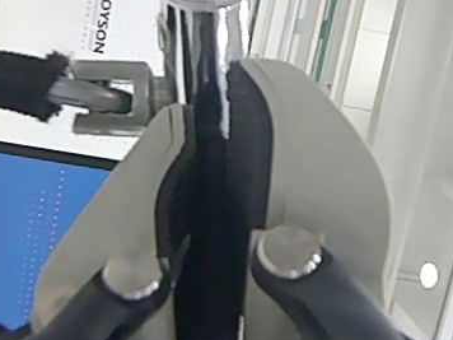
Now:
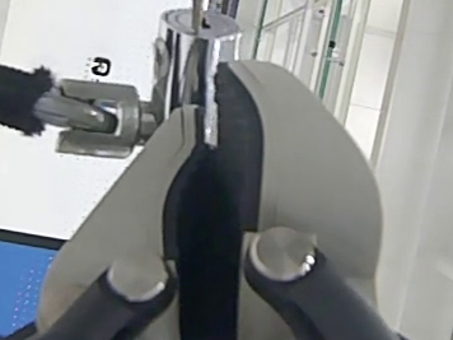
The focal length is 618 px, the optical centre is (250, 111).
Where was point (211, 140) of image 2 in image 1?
moved
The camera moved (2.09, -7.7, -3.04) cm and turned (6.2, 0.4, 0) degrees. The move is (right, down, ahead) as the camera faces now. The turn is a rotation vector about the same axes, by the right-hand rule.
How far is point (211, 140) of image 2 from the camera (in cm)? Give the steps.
In image 1: it moved, so can't triangulate
Estimated depth ≈ 10.9 cm
